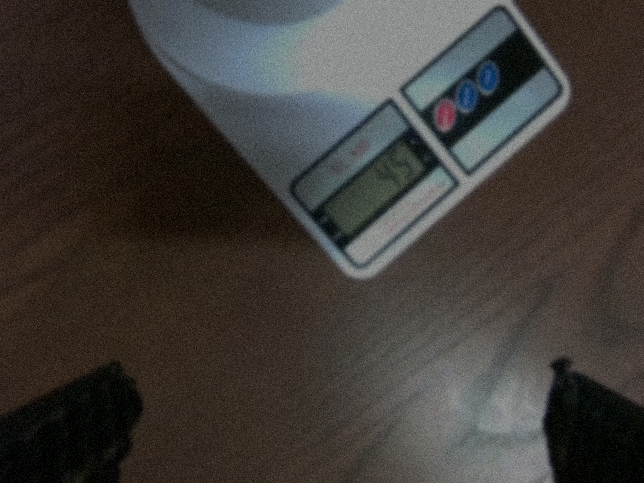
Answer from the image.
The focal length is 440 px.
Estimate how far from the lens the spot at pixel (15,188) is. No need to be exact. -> I'd say 239 mm.
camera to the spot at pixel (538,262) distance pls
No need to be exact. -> It's about 231 mm away.
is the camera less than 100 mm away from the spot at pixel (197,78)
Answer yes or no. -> No.
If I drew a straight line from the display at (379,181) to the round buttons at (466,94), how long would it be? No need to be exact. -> About 62 mm, straight-line.
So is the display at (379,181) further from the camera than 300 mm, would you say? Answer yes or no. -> No.
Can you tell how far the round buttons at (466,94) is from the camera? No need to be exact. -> 214 mm.
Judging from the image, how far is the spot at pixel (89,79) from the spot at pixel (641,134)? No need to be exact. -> Around 303 mm.
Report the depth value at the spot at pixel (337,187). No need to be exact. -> The spot at pixel (337,187) sits about 214 mm away.
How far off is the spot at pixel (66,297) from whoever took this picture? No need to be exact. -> About 238 mm.
